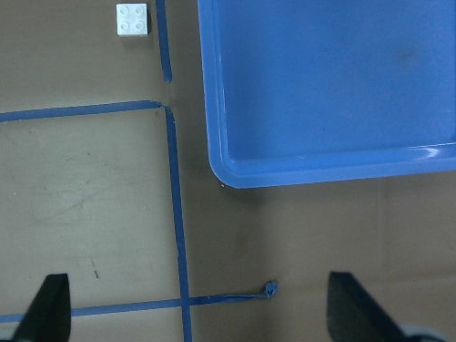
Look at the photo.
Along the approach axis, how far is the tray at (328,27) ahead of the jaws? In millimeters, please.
Approx. 332 millimeters.

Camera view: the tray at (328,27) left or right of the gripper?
Right.

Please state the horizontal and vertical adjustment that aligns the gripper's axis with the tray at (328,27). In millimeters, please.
Right 165 millimeters, up 131 millimeters.

